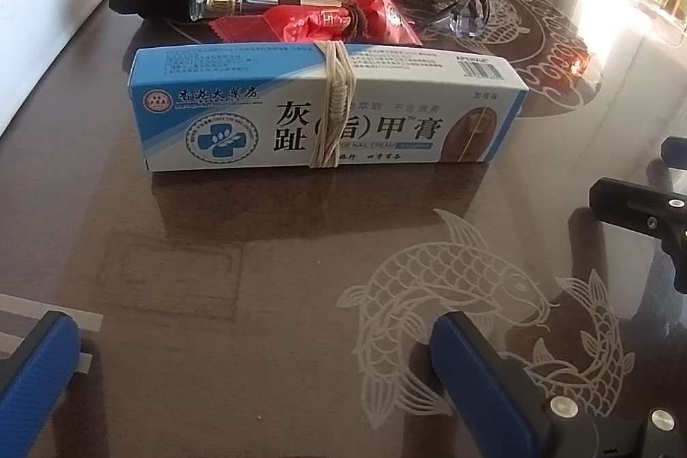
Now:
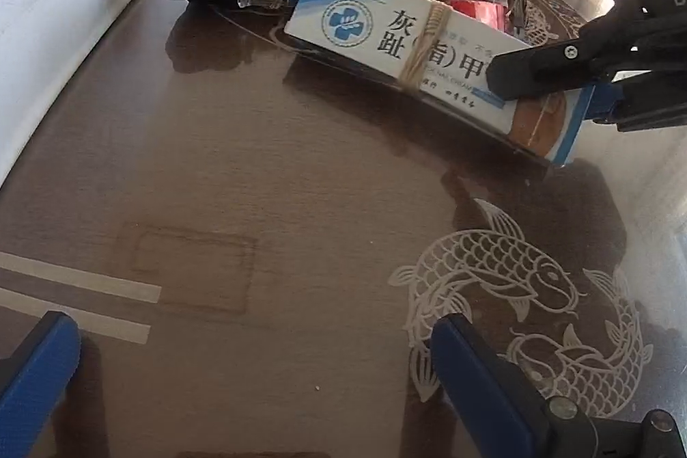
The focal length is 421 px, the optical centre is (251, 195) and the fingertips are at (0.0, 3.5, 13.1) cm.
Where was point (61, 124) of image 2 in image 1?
[15, 151]
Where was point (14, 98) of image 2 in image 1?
out of view
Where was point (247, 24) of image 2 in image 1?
[202, 37]
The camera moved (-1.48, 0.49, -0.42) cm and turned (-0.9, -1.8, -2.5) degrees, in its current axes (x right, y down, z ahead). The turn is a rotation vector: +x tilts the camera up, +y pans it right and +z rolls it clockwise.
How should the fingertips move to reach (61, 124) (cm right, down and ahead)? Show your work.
In image 1: (15, 151)
Lens distortion: too large to triangulate
Depth ≈ 17.5 cm
Right of the camera ≈ -8.6 cm
Down from the camera ≈ -3.2 cm
Offset = (right, down, depth) − fingertips = (-8.6, -3.2, 17.5) − (0.0, 3.5, 13.1) = (-8.6, -6.7, 4.4) cm
Between the fingers? no
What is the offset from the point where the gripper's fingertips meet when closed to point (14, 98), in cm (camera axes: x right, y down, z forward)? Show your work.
In image 1: out of view, so can't triangulate
Depth ≈ 15.1 cm
Right of the camera ≈ -9.8 cm
Down from the camera ≈ -4.0 cm
Offset = (right, down, depth) − fingertips = (-9.8, -4.0, 15.1) − (0.0, 3.5, 13.1) = (-9.8, -7.5, 2.0) cm
Between the fingers? no
